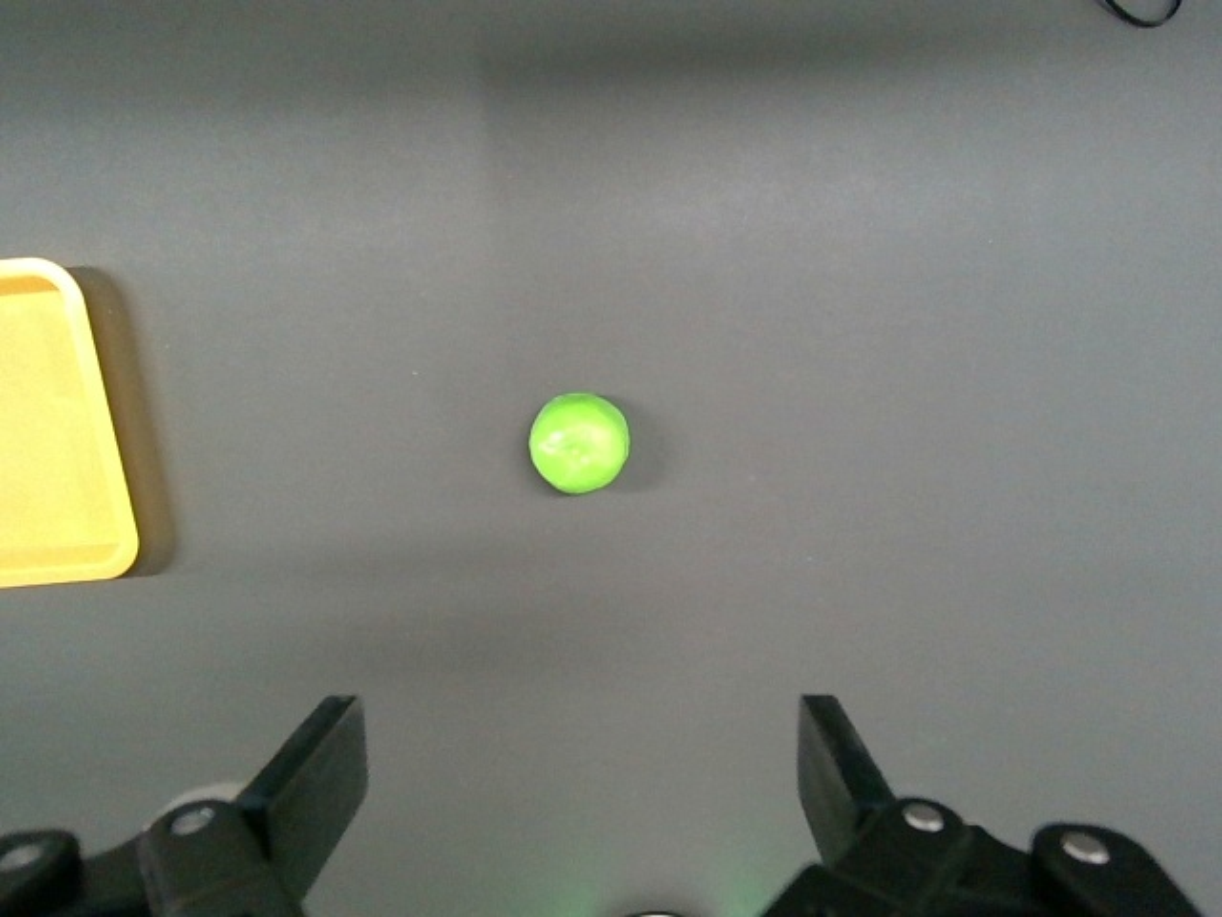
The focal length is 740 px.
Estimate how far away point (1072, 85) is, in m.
0.558
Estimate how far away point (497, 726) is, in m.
0.672
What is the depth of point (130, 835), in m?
0.705
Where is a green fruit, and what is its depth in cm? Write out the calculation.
Position in the image: (579, 434)
Endpoints: (529, 444), (629, 444)
Size in pixels = 629 - 529 = 100 px
Actual size ~ 7.5 cm
Depth = focal length * actual size / size in pixels = 740 * 7.5 / 100 = 55.5 cm
